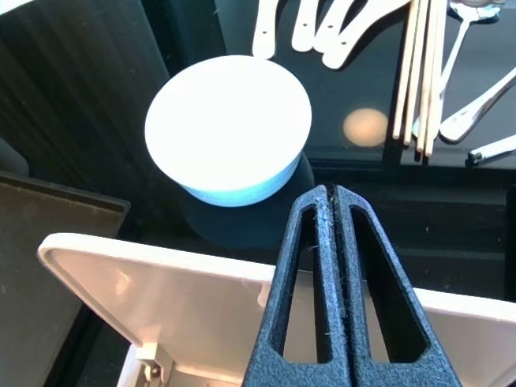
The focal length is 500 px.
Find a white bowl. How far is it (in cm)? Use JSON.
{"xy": [227, 119], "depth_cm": 36.9}
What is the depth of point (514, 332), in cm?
12.0
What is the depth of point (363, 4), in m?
0.438
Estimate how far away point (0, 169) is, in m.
0.380
